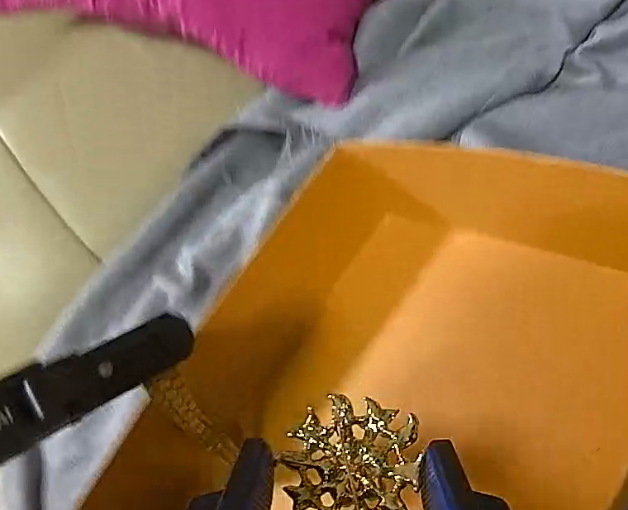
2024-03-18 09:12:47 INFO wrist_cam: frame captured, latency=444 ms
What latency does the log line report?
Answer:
444 ms
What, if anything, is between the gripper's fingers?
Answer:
The gripper is holding a shiny, gold-coloured ornament with a spiky, openwork shape.
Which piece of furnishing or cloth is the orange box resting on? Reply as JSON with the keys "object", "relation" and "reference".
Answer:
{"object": "orange box", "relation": "on", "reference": "grey cloth"}
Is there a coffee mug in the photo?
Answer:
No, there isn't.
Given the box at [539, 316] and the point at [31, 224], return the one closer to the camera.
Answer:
the box at [539, 316]
